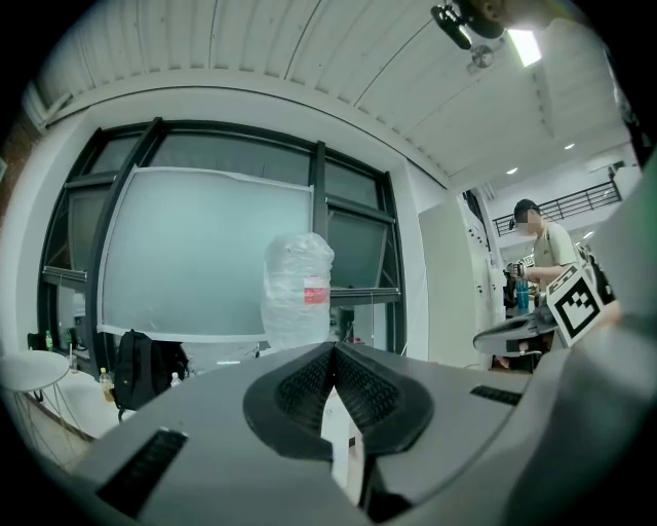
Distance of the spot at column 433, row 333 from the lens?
113.7cm
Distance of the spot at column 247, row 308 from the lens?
94.8cm
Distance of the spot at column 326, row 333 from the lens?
55.8cm
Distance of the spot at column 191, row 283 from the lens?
80.0cm
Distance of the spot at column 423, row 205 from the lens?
149.9cm
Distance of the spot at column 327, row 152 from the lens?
144.0cm
